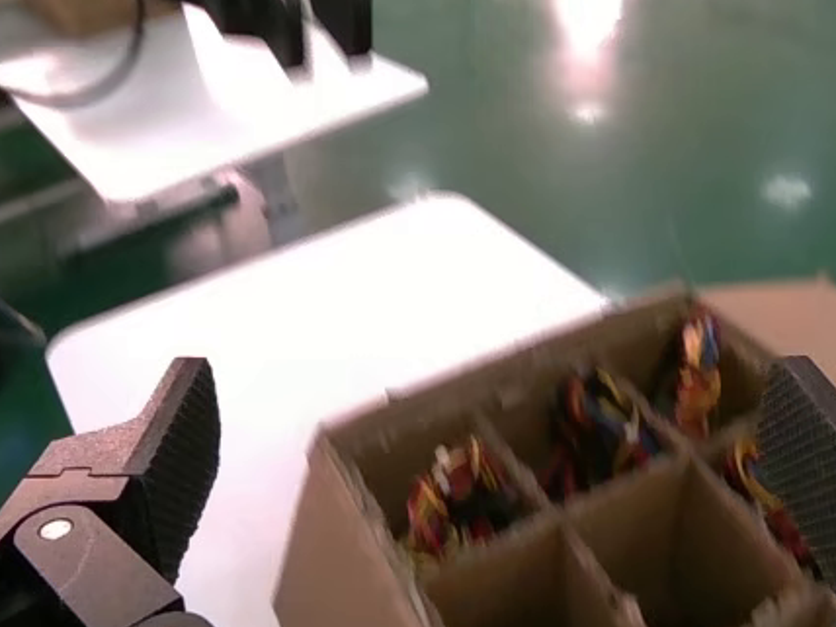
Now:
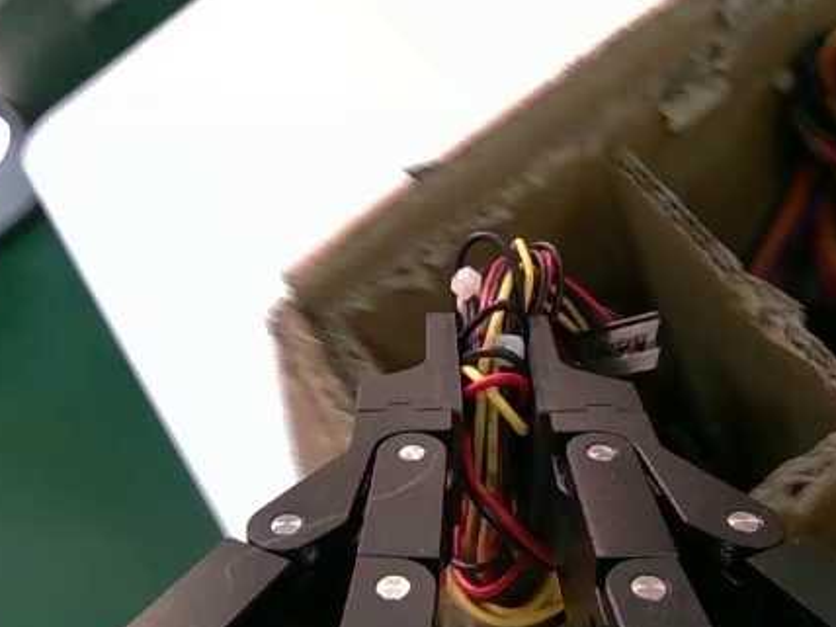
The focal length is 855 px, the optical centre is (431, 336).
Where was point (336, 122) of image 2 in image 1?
[292, 380]
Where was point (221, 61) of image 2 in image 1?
[215, 321]
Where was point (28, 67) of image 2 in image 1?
out of view
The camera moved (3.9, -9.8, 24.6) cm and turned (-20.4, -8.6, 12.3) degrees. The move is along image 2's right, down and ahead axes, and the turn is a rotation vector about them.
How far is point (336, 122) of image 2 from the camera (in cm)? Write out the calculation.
Same point in image 1: (292, 380)
Lens distortion: small
With the camera's turn undone = (292, 380) rotated by (20.4, 8.6, -12.3) degrees = (398, 87)
Shift in x = 398 − 336 = 62 px
Pixels from centre = 398 − 431 = -33 px
Depth = (focal length × move right − pixels from centre × move ahead) / shift = (855 × 3.9 − (-33) × 24.6) / 62 = (3334.5 − (-811.8)) / 62 = 4146.3 / 62 = 66.9 cm
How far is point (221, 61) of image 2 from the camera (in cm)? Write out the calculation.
Same point in image 1: (215, 321)
Lens distortion: small
With the camera's turn undone = (215, 321) rotated by (20.4, 8.6, -12.3) degrees = (307, 44)
Shift in x = 307 − 221 = 86 px
Pixels from centre = 307 − 431 = -124 px
Depth = (focal length × move right − pixels from centre × move ahead) / shift = (855 × 3.9 − (-124) × 24.6) / 86 = (3334.5 − (-3050.4)) / 86 = 6384.9 / 86 = 74.2 cm
